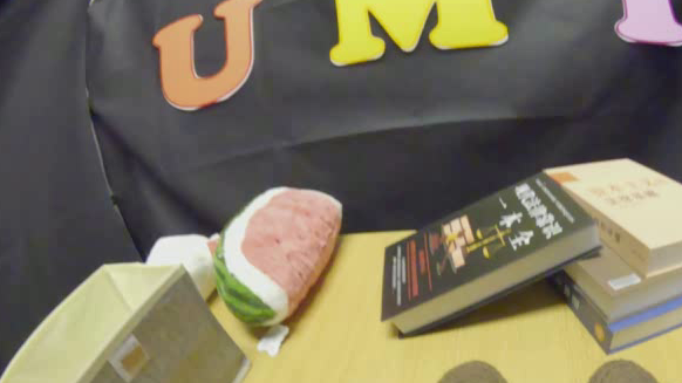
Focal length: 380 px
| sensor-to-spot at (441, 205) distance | 75 centimeters. |
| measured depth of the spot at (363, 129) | 77 centimeters. |
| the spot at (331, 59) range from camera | 75 centimeters. |
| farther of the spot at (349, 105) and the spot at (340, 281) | The spot at (349, 105). |
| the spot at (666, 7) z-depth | 46 centimeters. |
